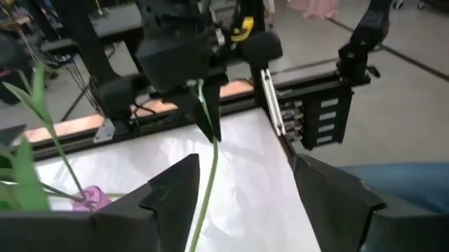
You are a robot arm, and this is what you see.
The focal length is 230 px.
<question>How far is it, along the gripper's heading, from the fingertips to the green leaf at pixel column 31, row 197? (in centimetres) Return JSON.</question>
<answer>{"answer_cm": 7.8}</answer>
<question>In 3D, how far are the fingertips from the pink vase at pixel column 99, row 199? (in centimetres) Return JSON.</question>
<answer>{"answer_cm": 35.6}</answer>
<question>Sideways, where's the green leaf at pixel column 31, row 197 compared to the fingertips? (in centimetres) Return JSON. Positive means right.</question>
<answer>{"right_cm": -19.1}</answer>
